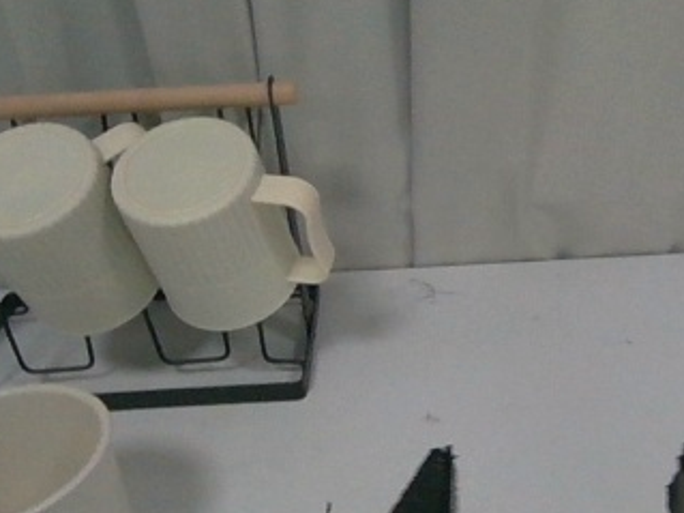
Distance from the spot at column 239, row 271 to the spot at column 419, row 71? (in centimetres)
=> That's roughly 17.6 cm.
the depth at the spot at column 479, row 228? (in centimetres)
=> Around 61.4 cm.
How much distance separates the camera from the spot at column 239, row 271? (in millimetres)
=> The depth is 456 mm.
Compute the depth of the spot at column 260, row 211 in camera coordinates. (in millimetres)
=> Around 442 mm.
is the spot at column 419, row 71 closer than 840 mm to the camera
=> yep
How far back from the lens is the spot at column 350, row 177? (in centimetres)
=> 58.8 cm from the camera.
